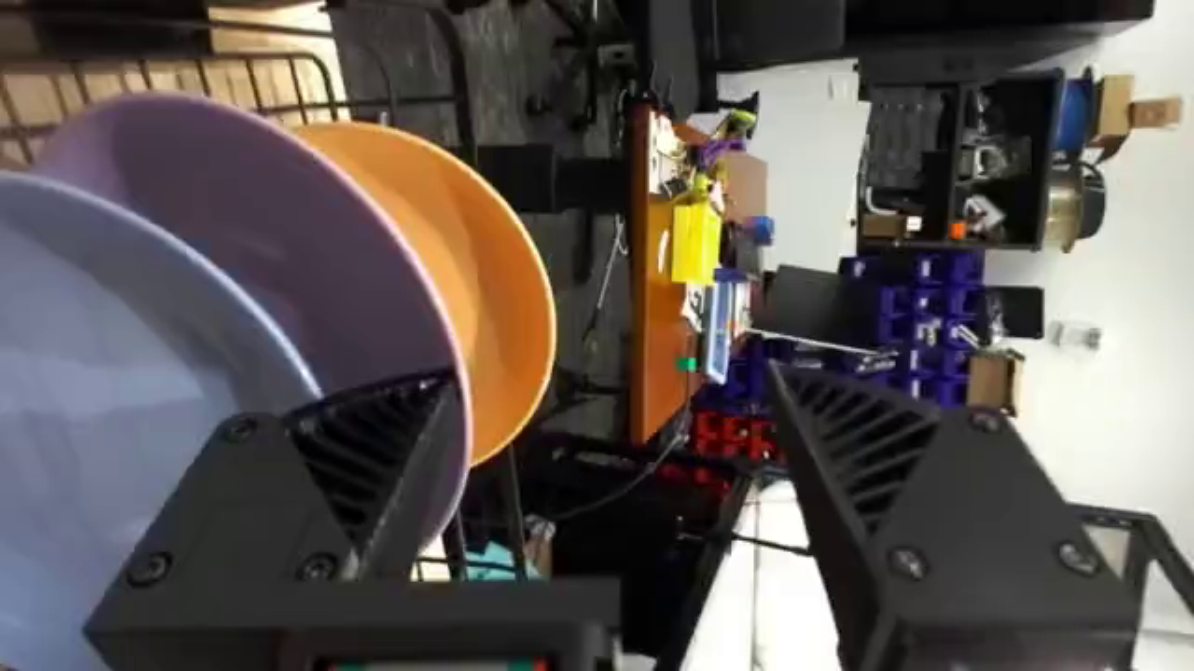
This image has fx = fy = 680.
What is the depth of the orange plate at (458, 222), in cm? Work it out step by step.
True size ~ 14.3 cm
Opposite edges: (382, 127), (533, 411)
Apparent size = sqrt((533 - 382)**2 + (411 - 127)**2) = 322 px
Distance from the camera = focal length * true size / apparent size = 680 * 14.3 / 322 = 30.2 cm
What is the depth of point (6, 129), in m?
0.251
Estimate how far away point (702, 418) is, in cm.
464.5
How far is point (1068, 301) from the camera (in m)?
3.804
